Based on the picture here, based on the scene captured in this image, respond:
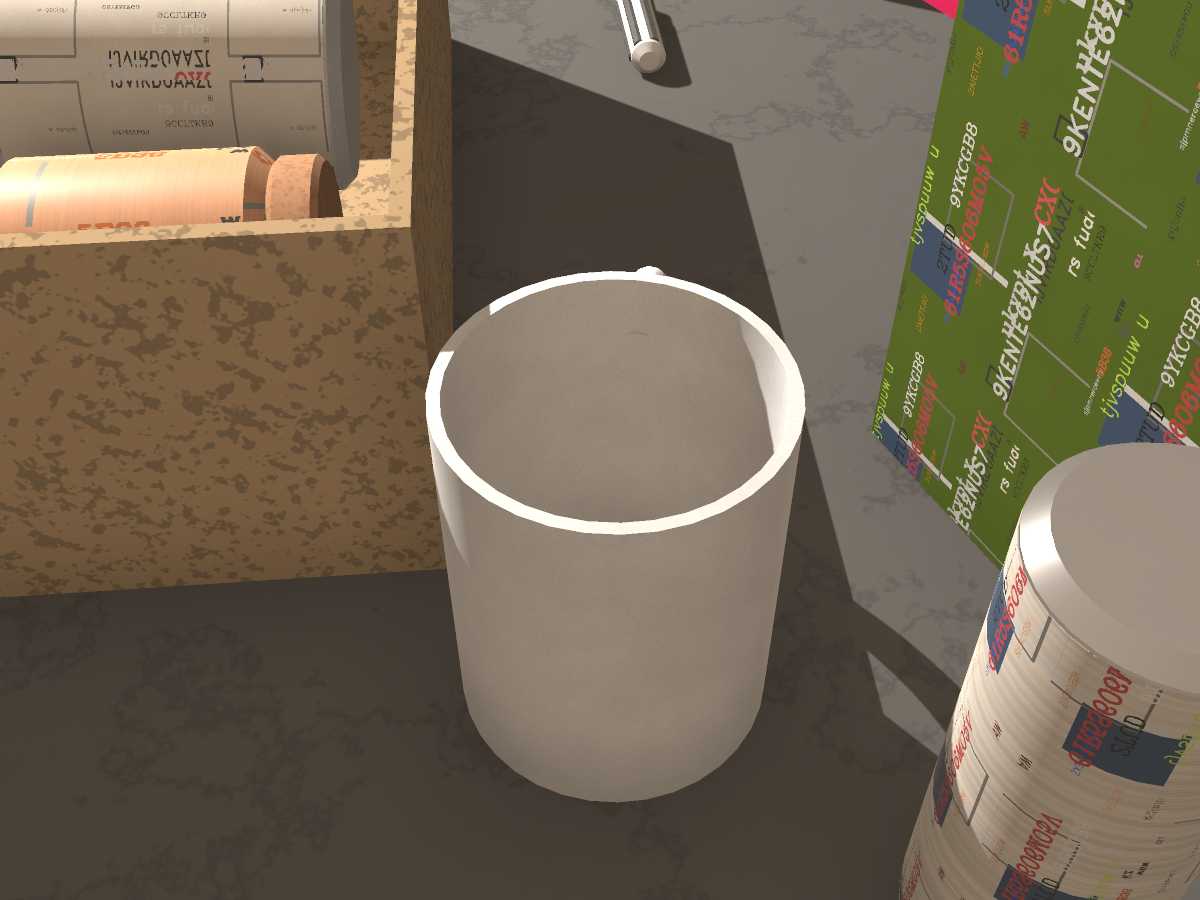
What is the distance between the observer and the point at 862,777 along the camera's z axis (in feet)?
1.10

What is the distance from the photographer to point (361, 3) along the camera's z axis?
22.42 inches

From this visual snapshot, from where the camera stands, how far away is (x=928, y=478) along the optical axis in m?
0.40

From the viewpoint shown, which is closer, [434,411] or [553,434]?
[434,411]

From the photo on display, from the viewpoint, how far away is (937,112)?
33.6 cm

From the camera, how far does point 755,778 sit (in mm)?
335

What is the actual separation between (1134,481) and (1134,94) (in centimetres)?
9.7

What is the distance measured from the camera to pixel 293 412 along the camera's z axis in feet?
1.09

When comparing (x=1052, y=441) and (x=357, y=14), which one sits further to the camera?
(x=357, y=14)

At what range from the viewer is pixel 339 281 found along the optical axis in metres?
0.30

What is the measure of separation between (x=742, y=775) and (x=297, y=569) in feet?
0.45

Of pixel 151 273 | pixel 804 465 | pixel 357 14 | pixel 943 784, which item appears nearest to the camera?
pixel 943 784

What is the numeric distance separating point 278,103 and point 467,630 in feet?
0.62

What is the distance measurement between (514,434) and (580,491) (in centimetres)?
3.5

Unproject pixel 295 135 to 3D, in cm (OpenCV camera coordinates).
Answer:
(-9.4, -9.8, 41.5)

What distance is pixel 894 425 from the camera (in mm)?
405

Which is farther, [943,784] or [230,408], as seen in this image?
[230,408]

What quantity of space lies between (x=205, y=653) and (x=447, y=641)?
6.5 centimetres

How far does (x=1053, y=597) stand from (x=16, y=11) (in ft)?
1.13

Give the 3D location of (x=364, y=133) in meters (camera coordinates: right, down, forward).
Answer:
(-0.094, -0.126, 0.532)

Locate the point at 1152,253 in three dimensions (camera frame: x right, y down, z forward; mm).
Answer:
(118, -42, 287)

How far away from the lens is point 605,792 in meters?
0.33

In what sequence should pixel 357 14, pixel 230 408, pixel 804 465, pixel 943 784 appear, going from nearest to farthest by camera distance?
pixel 943 784 → pixel 230 408 → pixel 804 465 → pixel 357 14
